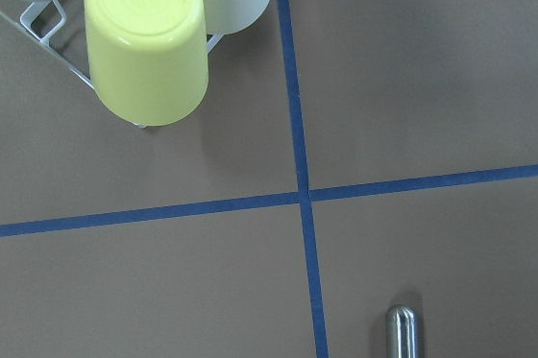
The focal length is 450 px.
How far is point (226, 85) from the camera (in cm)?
37.1
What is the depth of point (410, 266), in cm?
37.3
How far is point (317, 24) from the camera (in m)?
0.369
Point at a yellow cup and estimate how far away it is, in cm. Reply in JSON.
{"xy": [145, 34], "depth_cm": 21.7}
